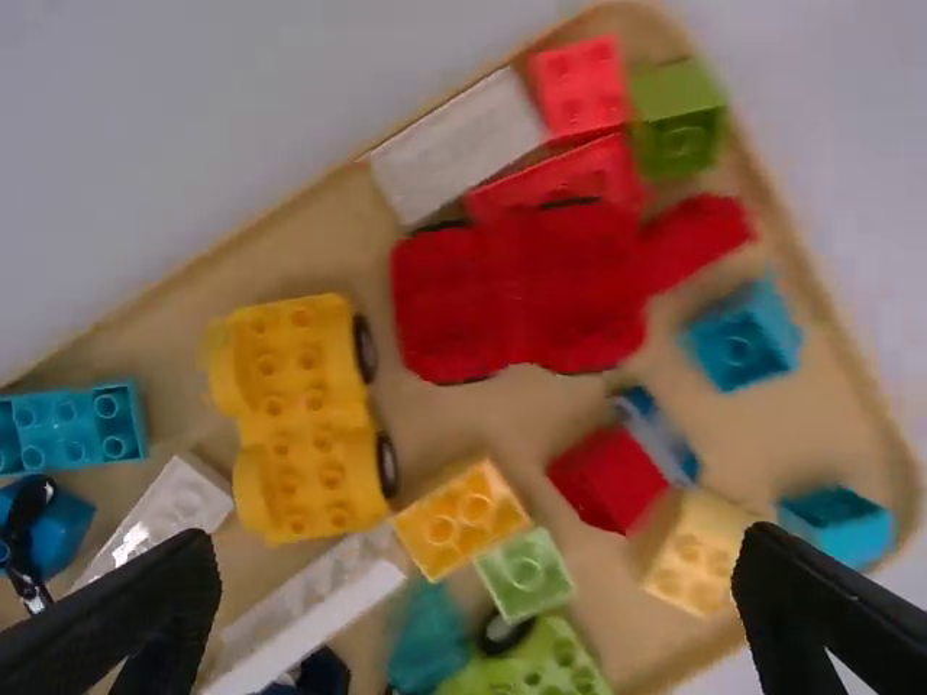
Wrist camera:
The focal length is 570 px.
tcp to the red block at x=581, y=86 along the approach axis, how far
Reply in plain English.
The forward distance from the fingertips along the approach axis to the red block at x=581, y=86 is 17cm.
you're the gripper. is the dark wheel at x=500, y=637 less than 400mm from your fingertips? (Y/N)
Y
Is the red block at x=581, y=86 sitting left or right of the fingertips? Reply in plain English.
From the hand's current position, the red block at x=581, y=86 is to the right.
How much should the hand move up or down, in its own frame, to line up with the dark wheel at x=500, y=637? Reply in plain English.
The gripper's vertical error to the dark wheel at x=500, y=637, expressed in its own frame, is 14cm down.
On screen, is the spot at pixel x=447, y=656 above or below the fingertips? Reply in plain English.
The spot at pixel x=447, y=656 appears below the fingertips in the shot.
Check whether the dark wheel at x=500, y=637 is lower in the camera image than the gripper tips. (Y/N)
Y.
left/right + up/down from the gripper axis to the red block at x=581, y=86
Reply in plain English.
In the gripper frame, pointing the fingers straight at the red block at x=581, y=86 calls for a shift of 4cm right and 7cm up.
